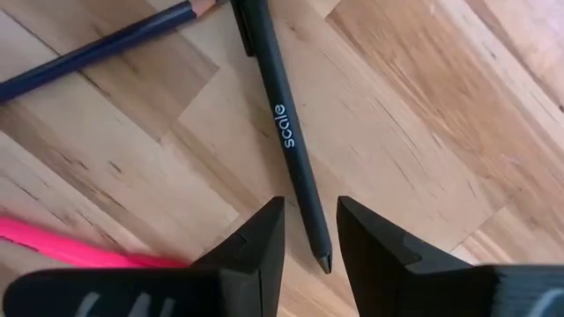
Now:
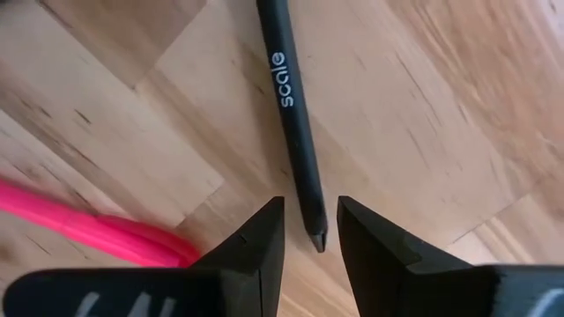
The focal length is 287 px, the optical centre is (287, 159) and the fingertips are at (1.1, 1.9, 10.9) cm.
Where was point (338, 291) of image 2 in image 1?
[346, 309]
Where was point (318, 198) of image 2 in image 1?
[322, 223]
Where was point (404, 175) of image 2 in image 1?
[394, 198]
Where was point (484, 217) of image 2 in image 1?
[469, 231]
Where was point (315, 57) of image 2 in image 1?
[309, 105]
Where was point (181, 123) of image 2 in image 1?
[200, 167]
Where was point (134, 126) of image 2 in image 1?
[159, 172]
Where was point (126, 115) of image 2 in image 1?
[153, 164]
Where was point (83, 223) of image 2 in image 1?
[113, 262]
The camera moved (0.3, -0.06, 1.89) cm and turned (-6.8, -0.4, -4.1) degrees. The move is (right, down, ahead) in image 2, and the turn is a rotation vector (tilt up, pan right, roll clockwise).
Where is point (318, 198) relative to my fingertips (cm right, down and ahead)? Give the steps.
In image 1: (322, 223)
Lens distortion: small
Without the rotation = (322, 223) rotated by (6.8, 0.4, 4.1) degrees = (320, 190)
Shift in y = 190 - 198 = -8 px, too small to triangulate
Estimated depth ~ 11.3 cm
Right of the camera = (x - centre x) * depth / focal length = (318 - 287) * 11.3 / 287 = 1.2 cm
Down from the camera = (y - centre y) * depth / focal length = (198 - 159) * 11.3 / 287 = 1.5 cm
Offset = (right, down, depth) - fingertips = (1.2, 1.5, 11.3) - (1.1, 1.9, 10.9) = (0.1, -0.4, 0.4) cm
Would closing now pinch that exact spot? yes
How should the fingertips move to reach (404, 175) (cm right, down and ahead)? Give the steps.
In image 1: (394, 198)
Lens distortion: small, but there's too little parallax to triangulate reliably
Estimated depth ~ 11.5 cm
Right of the camera = (x - centre x) * depth / focal length = (404 - 287) * 11.5 / 287 = 4.7 cm
Down from the camera = (y - centre y) * depth / focal length = (175 - 159) * 11.5 / 287 = 0.6 cm
Offset = (right, down, depth) - fingertips = (4.7, 0.6, 11.5) - (1.1, 1.9, 10.9) = (3.6, -1.3, 0.6) cm
Would closing now pinch that exact spot? maybe
